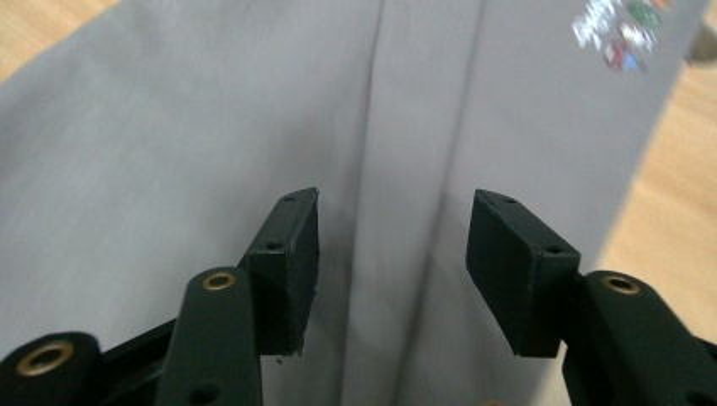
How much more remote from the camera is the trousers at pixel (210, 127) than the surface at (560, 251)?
The trousers at pixel (210, 127) is farther by 48 mm.

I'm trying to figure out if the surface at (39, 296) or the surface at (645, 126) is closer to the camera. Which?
The surface at (39, 296) is closest.

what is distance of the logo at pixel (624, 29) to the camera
165 mm, roughly.

